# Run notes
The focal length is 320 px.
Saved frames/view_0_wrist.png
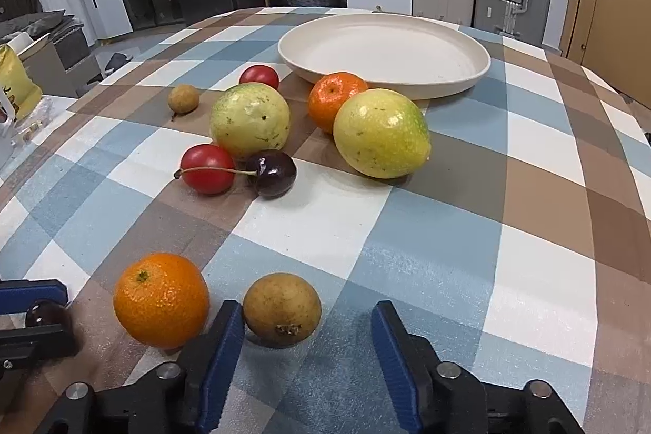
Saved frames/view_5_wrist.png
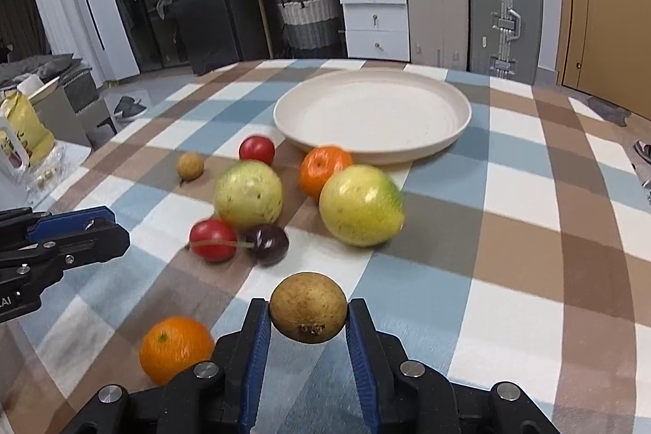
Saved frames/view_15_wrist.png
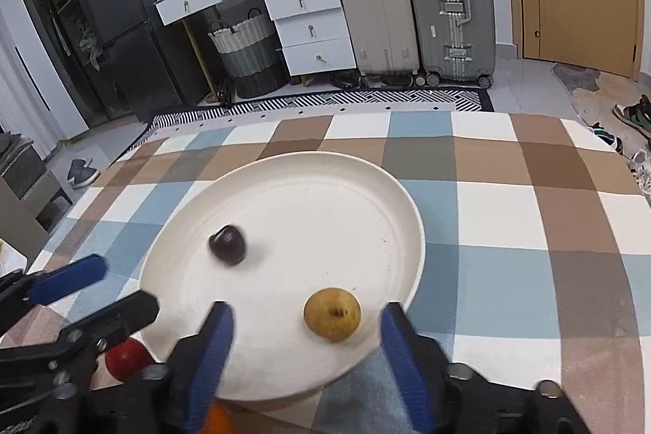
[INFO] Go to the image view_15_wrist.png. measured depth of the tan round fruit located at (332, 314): 6.4 inches.
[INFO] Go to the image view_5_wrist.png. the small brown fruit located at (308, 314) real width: 1.1 inches.
